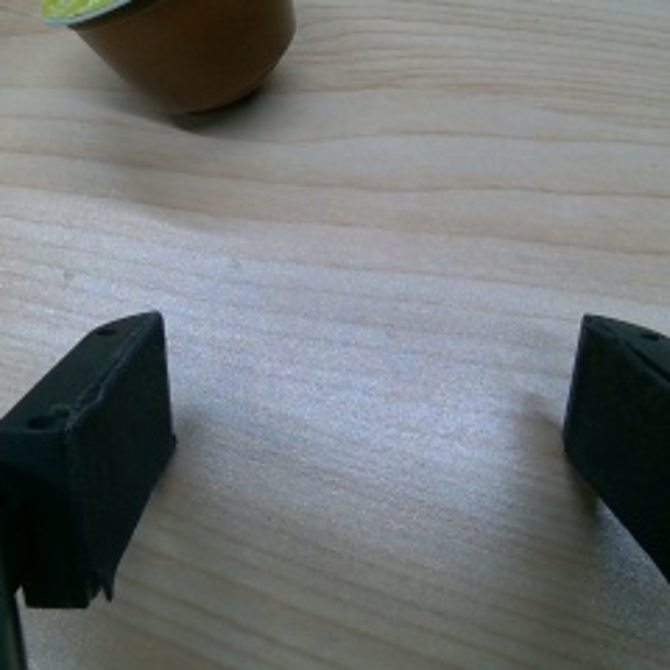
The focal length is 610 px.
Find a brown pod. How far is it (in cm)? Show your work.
Location: (196, 48)
Endpoints: (101, 55), (280, 55)
Span in the image = 280 − 101 = 179 px
Real span ≈ 3.7 cm
Depth = focal length × real span ÷ span in the image = 610 × 3.7 ÷ 179 = 12.6 cm
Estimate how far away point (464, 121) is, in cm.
14.0
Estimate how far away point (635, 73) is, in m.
0.15
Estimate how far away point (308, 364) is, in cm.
11.1
